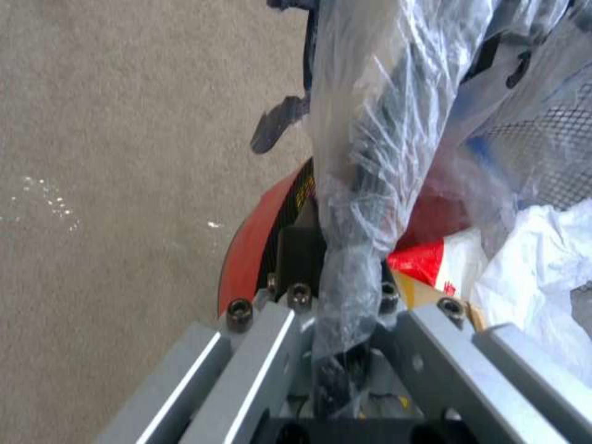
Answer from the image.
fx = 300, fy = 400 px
farther item, the spot at (279,158) vs the spot at (177,64): the spot at (279,158)
deeper of the spot at (172,175) and the spot at (9,340): the spot at (172,175)
closer: the spot at (52,423) or the spot at (95,108): the spot at (52,423)
estimated depth of the spot at (58,425): 310mm
